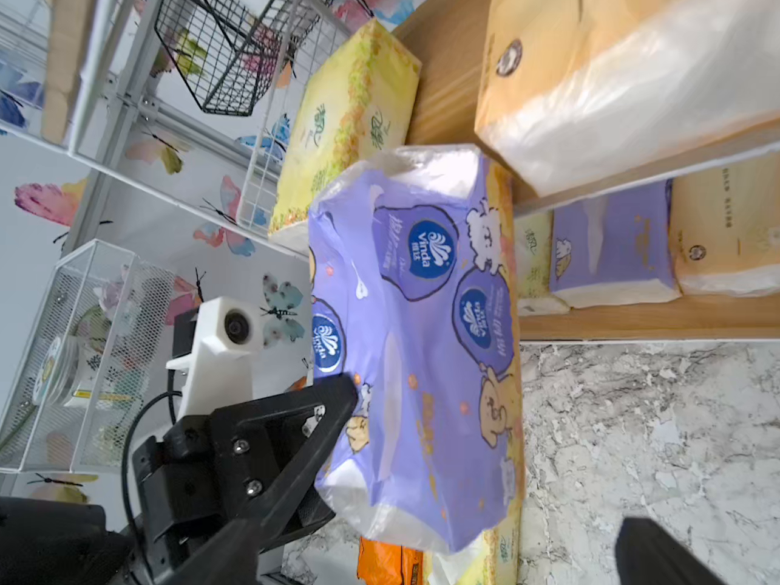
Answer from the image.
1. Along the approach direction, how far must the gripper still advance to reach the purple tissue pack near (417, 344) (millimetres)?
74 mm or so.
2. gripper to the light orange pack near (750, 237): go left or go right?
I'd say right.
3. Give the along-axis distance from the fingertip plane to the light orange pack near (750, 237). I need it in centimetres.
Around 21.7 cm to go.
